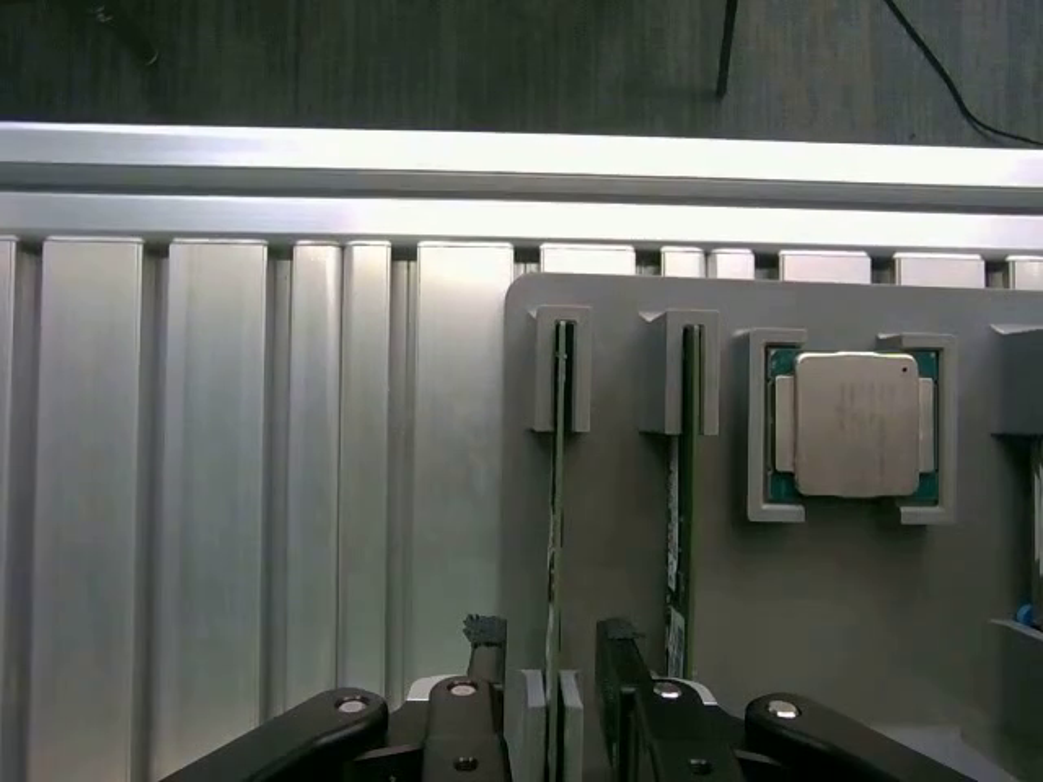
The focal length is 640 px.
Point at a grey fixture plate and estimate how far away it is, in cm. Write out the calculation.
Location: (853, 610)
Edge pixels: (505, 491), (1027, 511)
Apparent size = √((1027 − 505)² + (511 − 491)²) = 522 px
Physical size ≈ 16.9 cm
Depth = focal length × physical size / apparent size = 640 × 16.9 / 522 = 20.7 cm
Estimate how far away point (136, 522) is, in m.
0.203
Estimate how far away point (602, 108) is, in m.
1.070
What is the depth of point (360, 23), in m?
1.052
